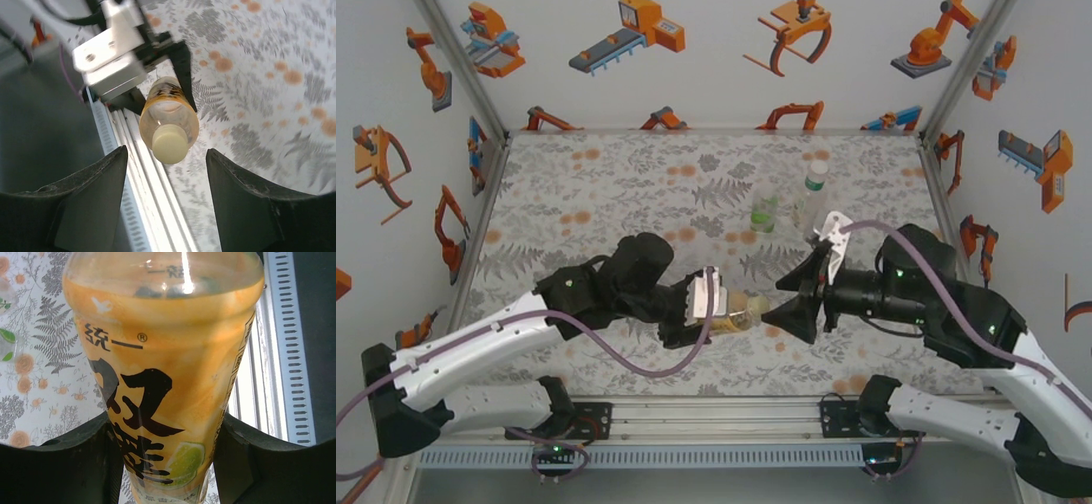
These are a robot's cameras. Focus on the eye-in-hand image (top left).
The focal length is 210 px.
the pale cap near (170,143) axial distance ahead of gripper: 0.6 inches.
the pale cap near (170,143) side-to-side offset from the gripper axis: Right: 0.1 inches.
